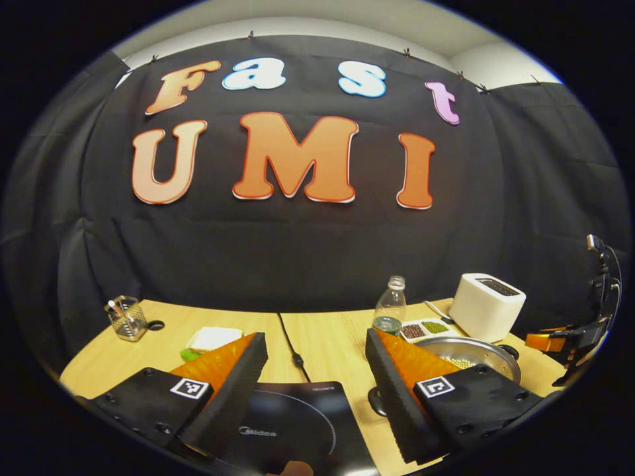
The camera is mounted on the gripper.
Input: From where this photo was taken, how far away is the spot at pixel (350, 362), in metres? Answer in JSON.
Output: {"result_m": 0.402}
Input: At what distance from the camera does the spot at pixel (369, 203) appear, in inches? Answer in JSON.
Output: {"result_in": 25.0}
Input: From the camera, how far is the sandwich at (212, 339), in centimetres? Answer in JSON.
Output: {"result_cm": 37.7}
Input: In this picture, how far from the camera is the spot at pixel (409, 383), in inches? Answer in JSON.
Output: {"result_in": 2.8}
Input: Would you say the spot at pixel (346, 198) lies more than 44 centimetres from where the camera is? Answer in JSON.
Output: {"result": true}
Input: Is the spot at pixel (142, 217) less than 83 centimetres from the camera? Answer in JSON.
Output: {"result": true}
